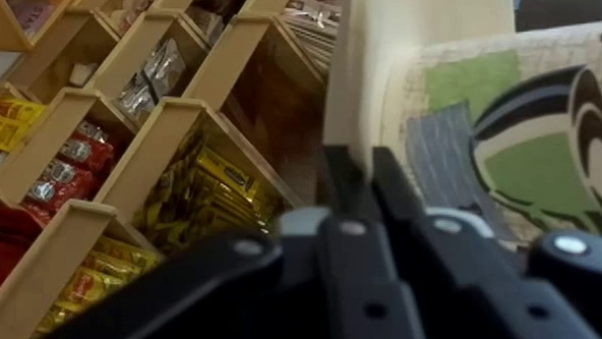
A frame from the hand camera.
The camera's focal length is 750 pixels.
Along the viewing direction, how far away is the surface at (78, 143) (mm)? 754 mm or so.
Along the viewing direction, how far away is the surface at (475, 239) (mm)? 129 mm or so.
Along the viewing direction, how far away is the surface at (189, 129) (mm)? 700 mm or so.
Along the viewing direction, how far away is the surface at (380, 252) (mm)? 120 mm or so.
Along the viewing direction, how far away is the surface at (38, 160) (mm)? 715 mm or so.
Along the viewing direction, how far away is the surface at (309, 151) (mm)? 886 mm or so.
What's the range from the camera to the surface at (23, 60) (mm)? The depth is 884 mm.
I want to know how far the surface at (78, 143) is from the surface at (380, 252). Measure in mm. roughly 680 mm
